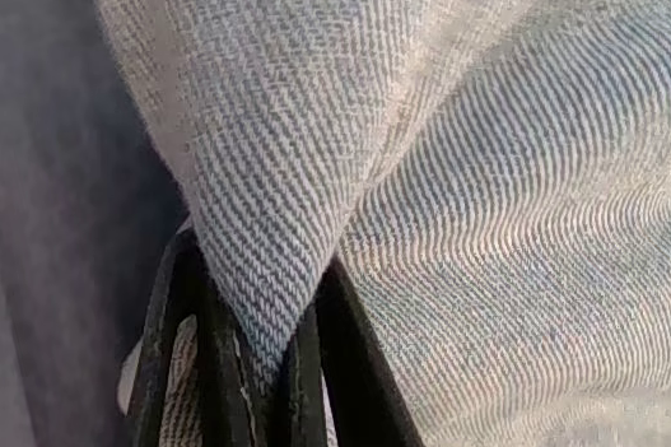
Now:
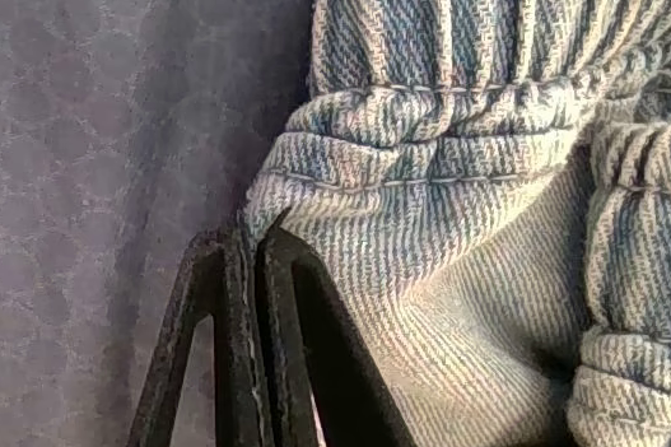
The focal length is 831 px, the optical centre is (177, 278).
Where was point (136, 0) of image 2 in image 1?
out of view
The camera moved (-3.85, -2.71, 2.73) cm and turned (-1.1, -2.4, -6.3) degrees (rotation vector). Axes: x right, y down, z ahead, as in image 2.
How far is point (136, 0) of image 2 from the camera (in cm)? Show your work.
Match in image 1: out of view, so can't triangulate
Depth by eye: about 12.3 cm
